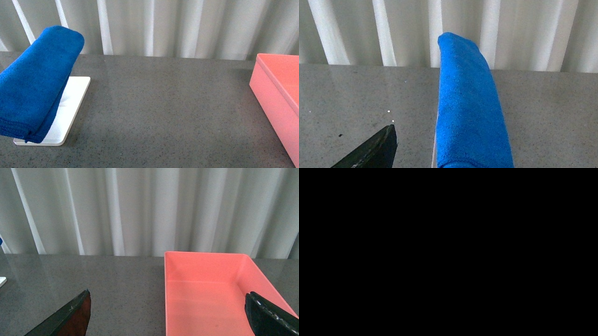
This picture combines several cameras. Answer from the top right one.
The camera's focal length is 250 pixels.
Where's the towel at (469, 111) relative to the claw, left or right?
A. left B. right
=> A.
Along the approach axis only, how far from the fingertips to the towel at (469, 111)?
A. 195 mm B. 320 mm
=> A.
